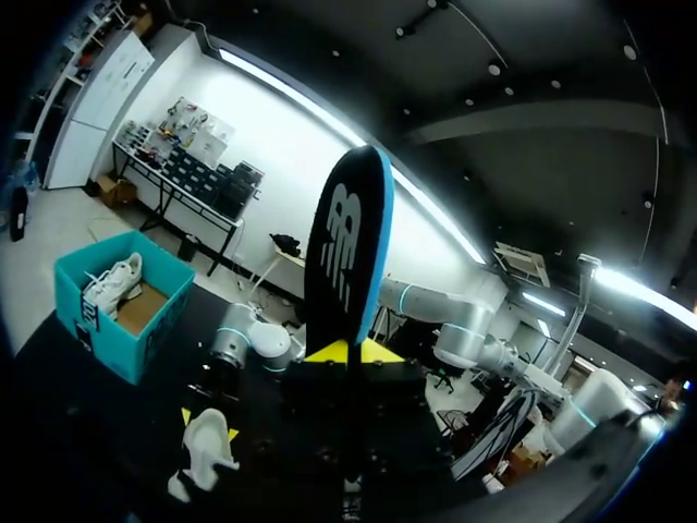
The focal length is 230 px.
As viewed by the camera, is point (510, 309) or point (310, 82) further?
point (510, 309)

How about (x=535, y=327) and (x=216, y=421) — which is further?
(x=535, y=327)

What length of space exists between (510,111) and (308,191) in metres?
2.801

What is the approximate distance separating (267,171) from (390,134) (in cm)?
191.1

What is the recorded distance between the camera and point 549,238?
312.3cm

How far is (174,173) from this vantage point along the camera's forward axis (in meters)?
2.159

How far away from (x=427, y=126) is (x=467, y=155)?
1062mm

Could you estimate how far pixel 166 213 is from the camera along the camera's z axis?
2.609 meters

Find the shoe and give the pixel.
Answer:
(207,452)

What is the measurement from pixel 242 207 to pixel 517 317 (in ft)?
23.541

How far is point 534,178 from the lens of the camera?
243.6 centimetres

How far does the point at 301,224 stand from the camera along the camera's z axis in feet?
10.798

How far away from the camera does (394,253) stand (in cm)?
391.5

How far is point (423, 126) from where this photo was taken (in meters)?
2.674

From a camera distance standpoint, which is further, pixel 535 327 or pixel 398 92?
pixel 535 327

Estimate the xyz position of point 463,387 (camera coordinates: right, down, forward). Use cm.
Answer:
(258.8, 303.2, 424.9)

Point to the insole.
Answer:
(349, 256)

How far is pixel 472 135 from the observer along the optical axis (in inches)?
105.96

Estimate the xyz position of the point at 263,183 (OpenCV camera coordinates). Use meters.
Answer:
(-1.269, -1.044, 2.990)
